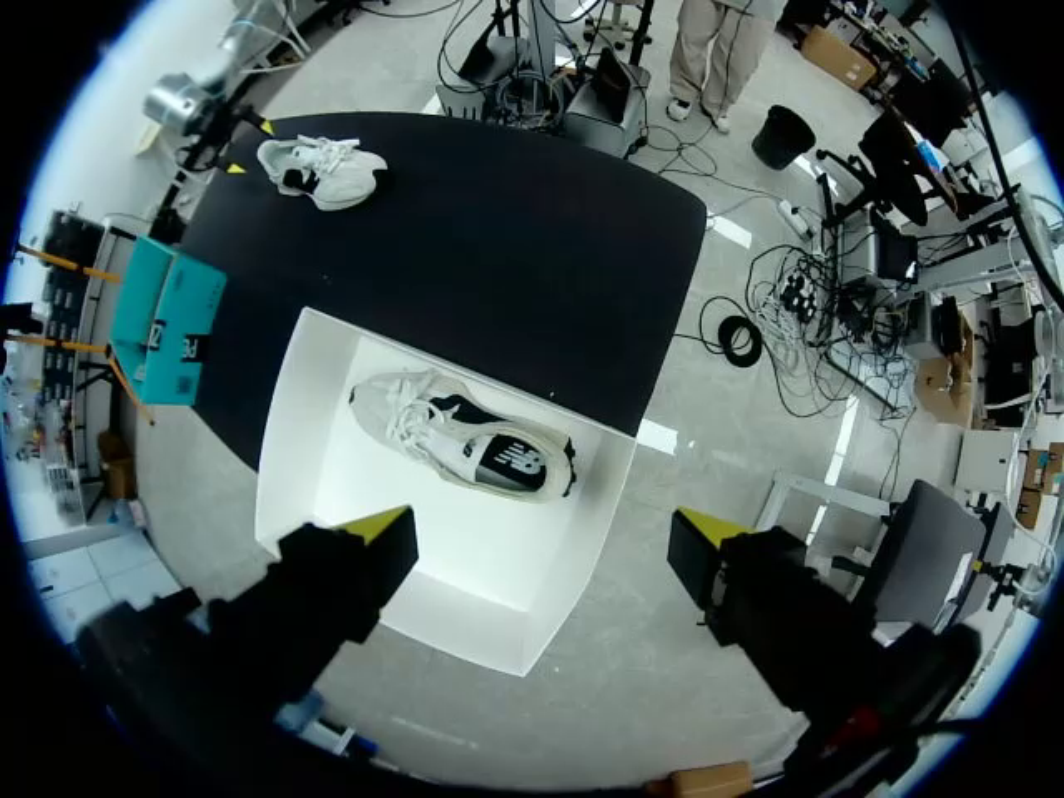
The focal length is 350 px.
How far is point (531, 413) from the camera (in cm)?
44.1
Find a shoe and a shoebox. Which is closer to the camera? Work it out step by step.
Shoe: at (423, 414), depth ≈ 37.3 cm
Shoebox: at (501, 574), depth ≈ 44.2 cm
Compare the depths: 37.3 < 44.2
Answer: shoe
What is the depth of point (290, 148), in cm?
36.1
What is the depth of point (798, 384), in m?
1.169
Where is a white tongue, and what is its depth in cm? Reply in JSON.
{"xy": [449, 449], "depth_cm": 35.2}
